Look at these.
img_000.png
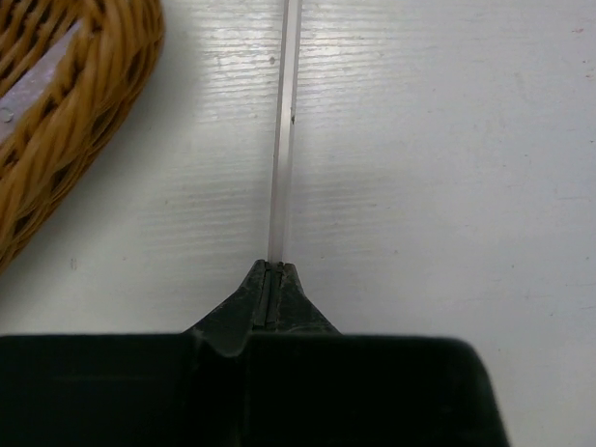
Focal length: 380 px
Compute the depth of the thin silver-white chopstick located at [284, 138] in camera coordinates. Around 178 mm
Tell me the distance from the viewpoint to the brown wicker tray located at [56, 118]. Around 114 mm
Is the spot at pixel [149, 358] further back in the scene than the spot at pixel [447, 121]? No
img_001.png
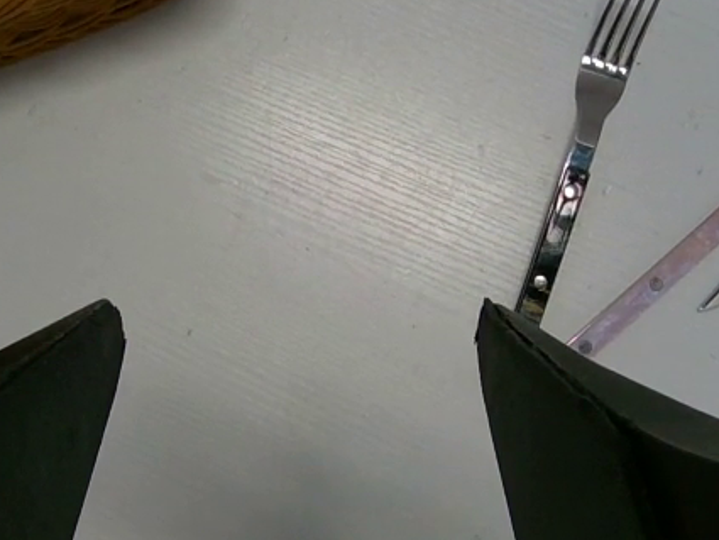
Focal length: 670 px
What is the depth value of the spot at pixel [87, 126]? Around 335 mm
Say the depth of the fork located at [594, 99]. Around 335 mm
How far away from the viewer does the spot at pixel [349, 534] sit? Around 322 mm
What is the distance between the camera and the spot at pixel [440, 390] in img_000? Around 31 mm
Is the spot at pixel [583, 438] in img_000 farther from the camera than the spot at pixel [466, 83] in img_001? No
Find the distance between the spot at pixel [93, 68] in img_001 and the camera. Around 337 mm
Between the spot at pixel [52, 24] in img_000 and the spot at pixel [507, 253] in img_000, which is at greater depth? The spot at pixel [507, 253] in img_000
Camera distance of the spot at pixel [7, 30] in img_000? Around 155 mm
